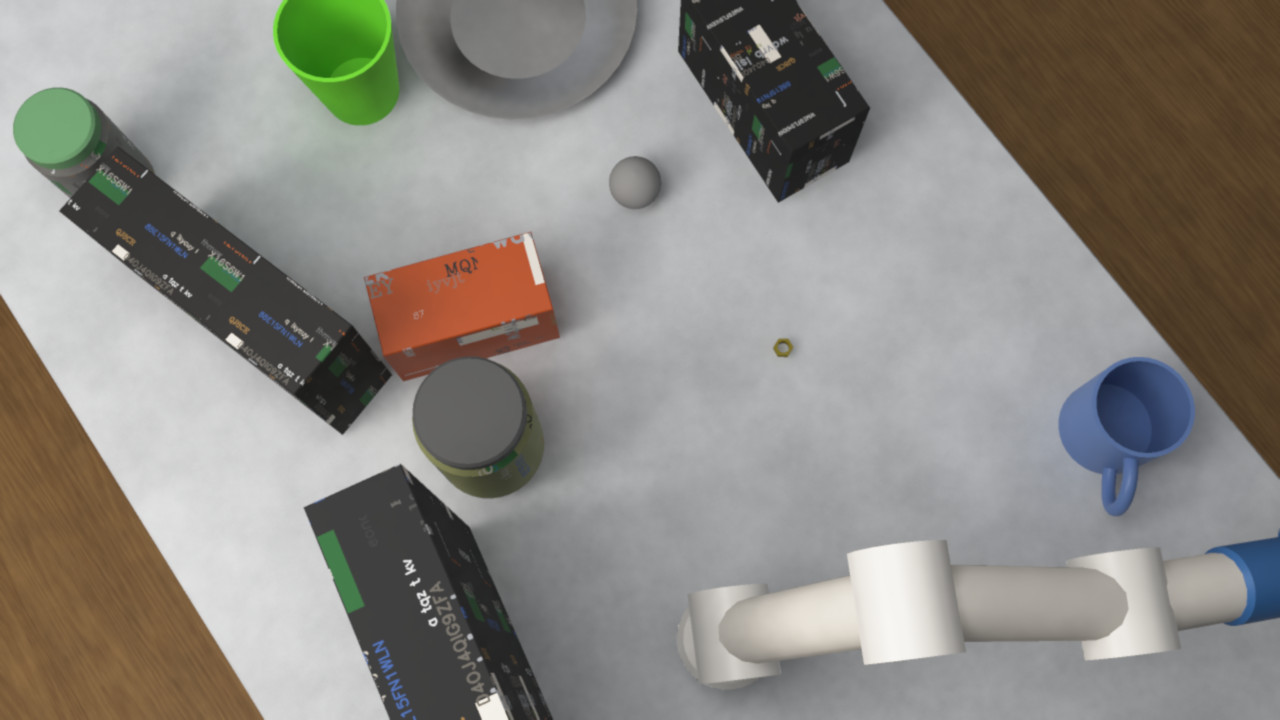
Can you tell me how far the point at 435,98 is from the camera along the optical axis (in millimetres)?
1058

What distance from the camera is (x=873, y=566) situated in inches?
26.70

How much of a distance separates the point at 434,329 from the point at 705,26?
0.953ft

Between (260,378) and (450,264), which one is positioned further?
(260,378)

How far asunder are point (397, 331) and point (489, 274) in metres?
0.07

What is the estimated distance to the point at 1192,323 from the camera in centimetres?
187.8

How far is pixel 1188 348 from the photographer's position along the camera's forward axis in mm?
1870

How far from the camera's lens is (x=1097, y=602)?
2.394 ft

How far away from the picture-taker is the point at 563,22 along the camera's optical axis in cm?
106.8

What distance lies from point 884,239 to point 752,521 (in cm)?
24.0

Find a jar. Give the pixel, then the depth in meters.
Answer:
(478, 427), 0.863 meters

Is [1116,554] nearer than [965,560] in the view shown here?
Yes

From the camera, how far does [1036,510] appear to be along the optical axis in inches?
38.54

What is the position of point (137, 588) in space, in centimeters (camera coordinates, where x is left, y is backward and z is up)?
(67.1, -179.6, -30.5)

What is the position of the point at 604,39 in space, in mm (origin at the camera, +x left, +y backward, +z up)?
(28, -1056, 252)

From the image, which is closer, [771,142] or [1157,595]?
[1157,595]

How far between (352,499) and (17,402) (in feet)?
4.47

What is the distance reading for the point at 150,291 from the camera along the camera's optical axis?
3.349 feet
